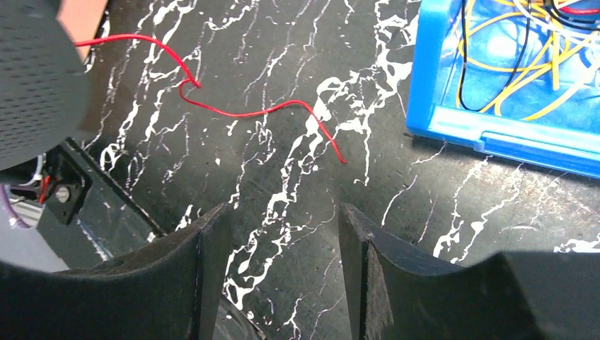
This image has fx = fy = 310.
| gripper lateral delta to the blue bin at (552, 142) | right: 13 cm |
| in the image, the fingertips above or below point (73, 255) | above |
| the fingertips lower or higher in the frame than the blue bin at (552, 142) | lower |
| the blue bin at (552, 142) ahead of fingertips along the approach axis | 2 cm |
